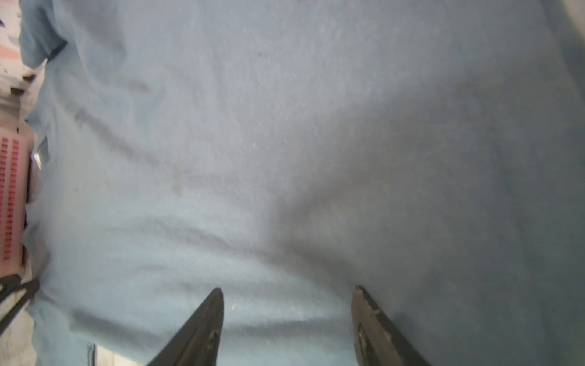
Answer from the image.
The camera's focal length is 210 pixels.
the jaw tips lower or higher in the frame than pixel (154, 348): higher
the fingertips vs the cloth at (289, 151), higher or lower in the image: lower
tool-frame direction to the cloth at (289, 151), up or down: up
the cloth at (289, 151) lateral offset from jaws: right: 0.2 centimetres
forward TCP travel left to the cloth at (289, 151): 5.1 centimetres
